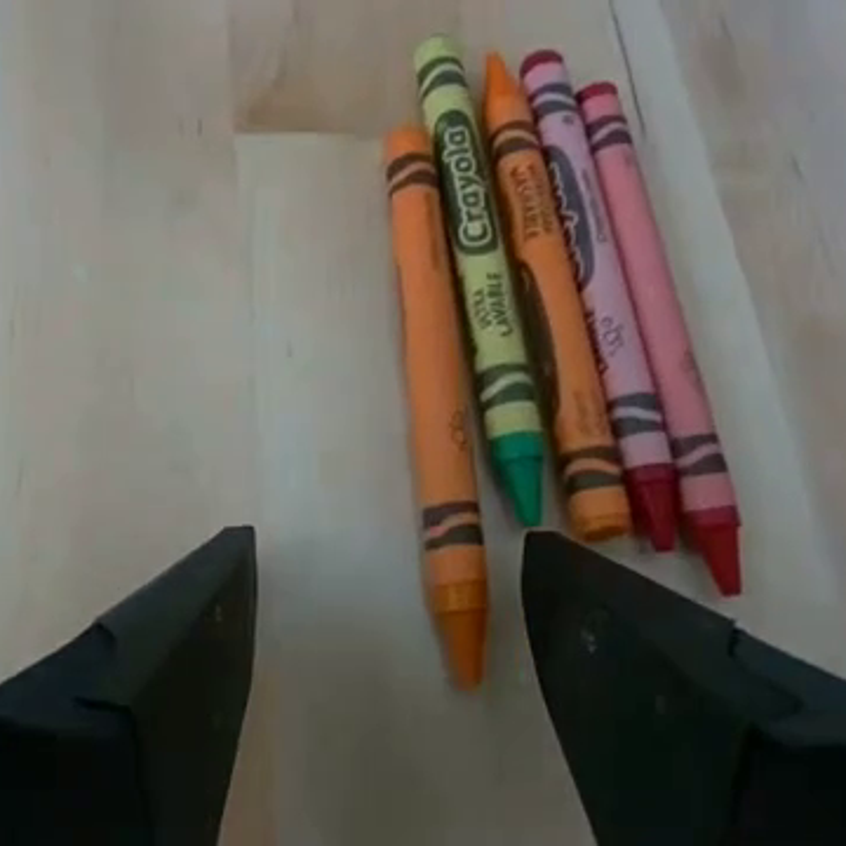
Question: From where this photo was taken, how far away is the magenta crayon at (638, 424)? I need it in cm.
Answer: 11.7 centimeters

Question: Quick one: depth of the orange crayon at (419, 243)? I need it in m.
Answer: 0.125 meters

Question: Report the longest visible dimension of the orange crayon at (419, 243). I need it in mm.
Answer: 92 millimeters

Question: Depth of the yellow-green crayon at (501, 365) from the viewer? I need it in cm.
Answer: 11.8 centimeters

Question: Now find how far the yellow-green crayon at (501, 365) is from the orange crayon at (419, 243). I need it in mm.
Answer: 25 millimeters

